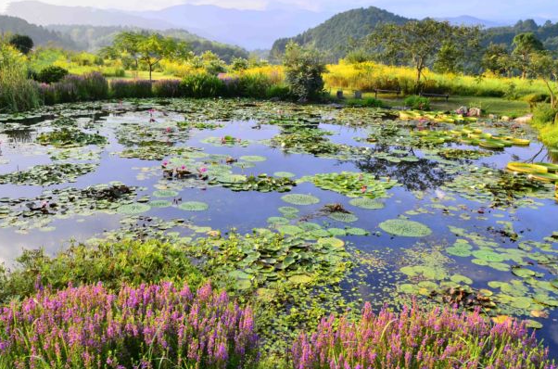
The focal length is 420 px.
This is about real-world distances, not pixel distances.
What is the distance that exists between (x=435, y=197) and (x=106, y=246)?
504 centimetres

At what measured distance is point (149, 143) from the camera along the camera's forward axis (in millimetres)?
9611

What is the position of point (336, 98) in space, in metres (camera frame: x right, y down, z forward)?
(2.56, -3.86, 19.18)

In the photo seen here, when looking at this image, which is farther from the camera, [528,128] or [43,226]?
[528,128]

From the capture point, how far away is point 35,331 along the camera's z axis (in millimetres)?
2075

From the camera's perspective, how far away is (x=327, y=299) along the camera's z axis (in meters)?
3.86

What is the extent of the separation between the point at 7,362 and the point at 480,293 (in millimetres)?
3879

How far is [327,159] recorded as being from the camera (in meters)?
9.15

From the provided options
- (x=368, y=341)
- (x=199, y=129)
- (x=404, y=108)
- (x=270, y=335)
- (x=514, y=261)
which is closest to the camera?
(x=368, y=341)

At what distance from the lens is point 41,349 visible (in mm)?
1995

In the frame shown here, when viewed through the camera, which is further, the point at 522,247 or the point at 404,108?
the point at 404,108

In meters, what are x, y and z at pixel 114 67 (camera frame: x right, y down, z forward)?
(-11.03, -7.85, 27.98)

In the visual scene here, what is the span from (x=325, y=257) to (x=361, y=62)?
2291cm

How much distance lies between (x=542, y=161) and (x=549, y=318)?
7.07m

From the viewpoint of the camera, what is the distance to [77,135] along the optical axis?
9.76m

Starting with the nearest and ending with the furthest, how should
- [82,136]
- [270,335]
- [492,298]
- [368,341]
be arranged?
[368,341] < [270,335] < [492,298] < [82,136]

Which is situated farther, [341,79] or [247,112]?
[341,79]

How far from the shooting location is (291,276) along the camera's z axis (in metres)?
4.20

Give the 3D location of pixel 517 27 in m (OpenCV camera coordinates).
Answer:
(44.13, -29.09, 80.10)

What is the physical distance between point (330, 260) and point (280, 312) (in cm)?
115

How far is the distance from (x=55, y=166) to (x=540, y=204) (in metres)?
8.21

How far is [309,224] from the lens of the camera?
5482 mm

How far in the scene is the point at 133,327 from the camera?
207 cm
